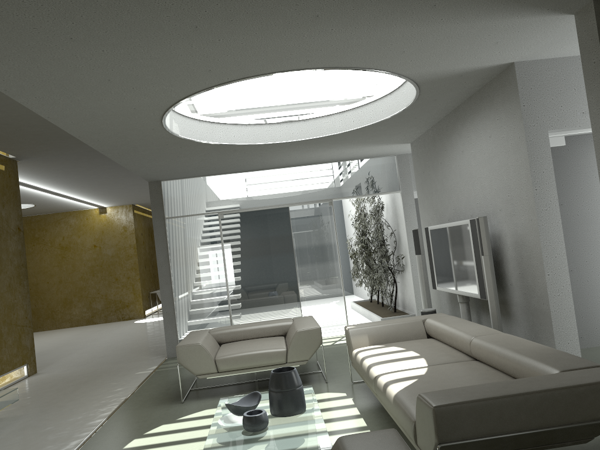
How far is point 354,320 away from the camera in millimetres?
9440

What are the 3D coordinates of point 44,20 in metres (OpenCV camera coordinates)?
(-1.32, -1.06, 2.68)

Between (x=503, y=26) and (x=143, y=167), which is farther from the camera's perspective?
(x=143, y=167)

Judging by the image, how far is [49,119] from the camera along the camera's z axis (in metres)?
4.33

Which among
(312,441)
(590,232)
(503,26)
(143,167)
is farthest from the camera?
(143,167)

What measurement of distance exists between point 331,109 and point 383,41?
260 centimetres

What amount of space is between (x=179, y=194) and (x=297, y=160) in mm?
1902

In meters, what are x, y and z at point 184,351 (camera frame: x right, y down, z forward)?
(-1.16, 1.26, 5.19)

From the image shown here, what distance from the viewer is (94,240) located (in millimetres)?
14889

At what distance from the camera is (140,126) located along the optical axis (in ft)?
16.0

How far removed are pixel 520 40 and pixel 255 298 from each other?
5.35 metres

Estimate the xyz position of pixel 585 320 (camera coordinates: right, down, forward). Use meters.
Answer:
(2.41, 0.81, 4.39)

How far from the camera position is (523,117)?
168 inches

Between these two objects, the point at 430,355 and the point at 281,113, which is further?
the point at 281,113

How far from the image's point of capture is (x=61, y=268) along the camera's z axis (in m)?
14.8

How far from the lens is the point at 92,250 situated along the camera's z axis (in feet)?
48.8

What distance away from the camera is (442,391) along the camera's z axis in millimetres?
2602

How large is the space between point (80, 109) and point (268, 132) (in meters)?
2.52

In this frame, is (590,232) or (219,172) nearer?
(590,232)

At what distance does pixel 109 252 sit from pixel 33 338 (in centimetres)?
713

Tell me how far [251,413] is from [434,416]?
1568 mm

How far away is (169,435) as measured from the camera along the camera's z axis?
425 cm

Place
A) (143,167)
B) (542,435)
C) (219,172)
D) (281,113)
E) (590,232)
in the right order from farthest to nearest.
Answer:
1. (219,172)
2. (143,167)
3. (281,113)
4. (590,232)
5. (542,435)
